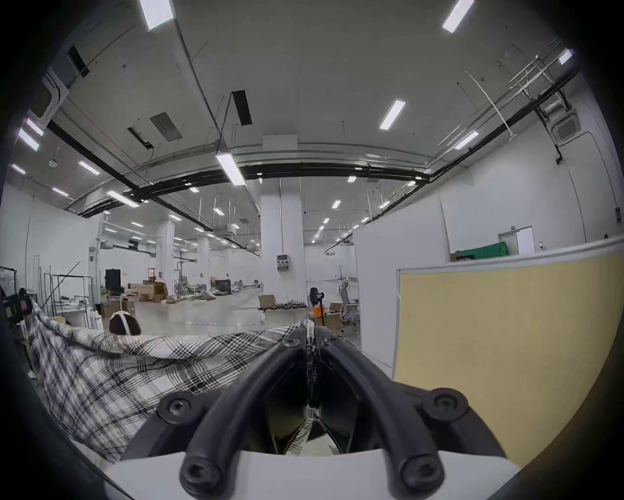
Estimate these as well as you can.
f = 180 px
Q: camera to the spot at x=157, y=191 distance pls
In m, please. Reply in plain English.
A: The camera sees the spot at x=157, y=191 at a depth of 3.4 metres.
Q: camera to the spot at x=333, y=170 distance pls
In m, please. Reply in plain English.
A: The camera sees the spot at x=333, y=170 at a depth of 3.9 metres.
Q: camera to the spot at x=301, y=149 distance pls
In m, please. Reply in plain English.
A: The camera sees the spot at x=301, y=149 at a depth of 5.2 metres.
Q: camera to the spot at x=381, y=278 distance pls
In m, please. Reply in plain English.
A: The camera sees the spot at x=381, y=278 at a depth of 1.4 metres.
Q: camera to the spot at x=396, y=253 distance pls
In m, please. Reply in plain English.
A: The camera sees the spot at x=396, y=253 at a depth of 1.2 metres.
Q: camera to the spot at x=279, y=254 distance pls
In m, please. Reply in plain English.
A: The camera sees the spot at x=279, y=254 at a depth of 4.2 metres.
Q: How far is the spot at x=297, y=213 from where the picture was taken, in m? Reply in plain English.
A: The depth of the spot at x=297, y=213 is 4.4 metres.
